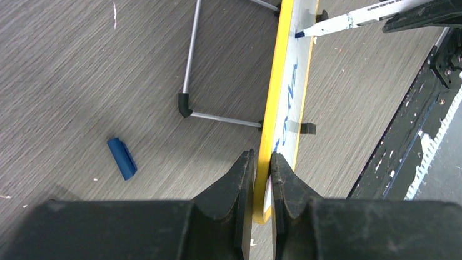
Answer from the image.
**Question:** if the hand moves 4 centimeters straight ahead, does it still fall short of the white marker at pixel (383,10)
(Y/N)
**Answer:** Y

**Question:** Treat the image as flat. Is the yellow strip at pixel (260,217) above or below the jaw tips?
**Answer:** below

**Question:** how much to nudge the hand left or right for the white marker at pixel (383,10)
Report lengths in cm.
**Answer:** right 7.1 centimeters

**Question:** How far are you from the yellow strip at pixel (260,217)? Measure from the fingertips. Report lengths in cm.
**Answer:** 3.3 centimeters

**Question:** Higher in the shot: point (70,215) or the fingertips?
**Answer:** the fingertips

